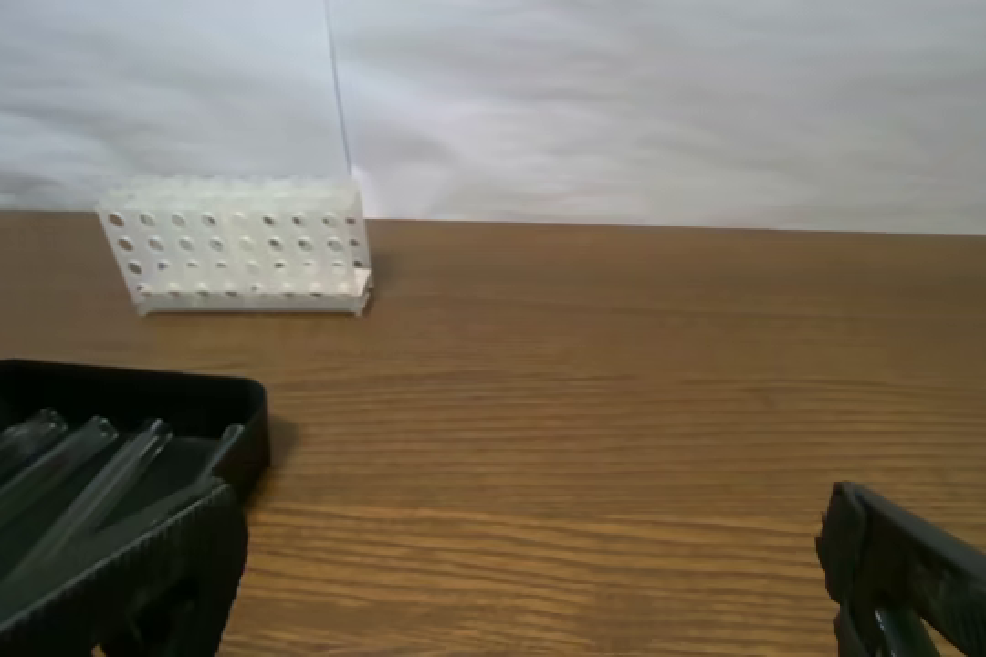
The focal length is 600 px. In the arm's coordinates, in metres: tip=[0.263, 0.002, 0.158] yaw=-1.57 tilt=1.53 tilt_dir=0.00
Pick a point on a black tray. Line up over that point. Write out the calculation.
Black tray: at (115, 382)
Going straight down, the gripper lands: below the image
Error right in the image: about -0.240 m
Error up in the image: about 0.204 m
Image right, in the arm's axes = (cos(yaw), sin(yaw)) = (cos(-1.57), sin(-1.57)) = (0.001, -1.000)
Image up, in the arm's axes = (-sin(yaw), cos(yaw)) = (1.000, 0.001)
Move = error right * image right + error up * image up = -0.240 * (0.001, -1.000) + 0.204 * (1.000, 0.001) = (0.204, 0.240) m
Goal = tip + move = (0.263, 0.002) + (0.204, 0.240) = (0.467, 0.242) m
Length of the move = sqrt(0.204^2 + 0.240^2) = 0.315 m
Lined up to begin with (within 0.02 m)? 0.315 >= 0.02, so no
